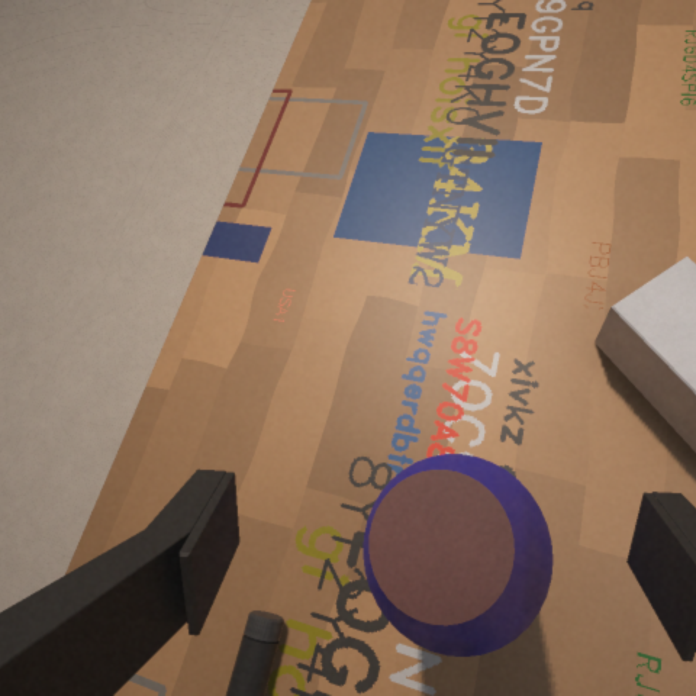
alignment move for the spot at (537, 116) in centimetres? Roughly is fine.
right by 8 centimetres / up by 10 centimetres
Is it a move to the right to line the TCP up with the spot at (277, 651)?
no
I want to point straight at the spot at (277, 651). In my camera view, up or down?
down
To line the hand up with the spot at (525, 41), how far left or right, and how far up or down in centimetres? Roughly is fine.
right by 8 centimetres / up by 16 centimetres
Please estimate the fingertips' distance from the bottle at (457, 556). (in centimetres) Roughly is fine.
1 centimetre
After a 5 centimetres push forward along its pointing axis, is the end effector still shy of the spot at (277, 651)?
yes
The spot at (525, 41): how far in front of the fingers, along the direction the hand points in centimetres? Roughly is fine.
33 centimetres
